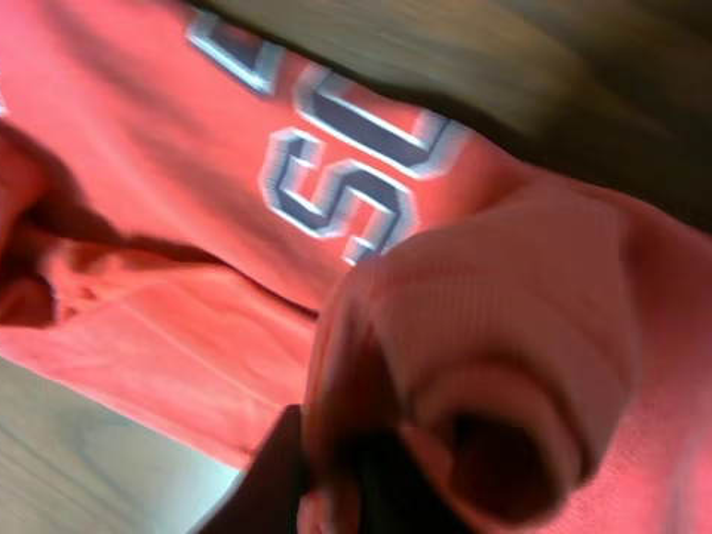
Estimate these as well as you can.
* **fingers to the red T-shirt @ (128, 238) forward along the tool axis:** 9.7 cm
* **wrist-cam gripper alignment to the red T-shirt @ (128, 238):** left by 7.6 cm, then up by 0.5 cm
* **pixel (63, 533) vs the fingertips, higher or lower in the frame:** lower
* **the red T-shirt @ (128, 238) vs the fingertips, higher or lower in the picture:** higher
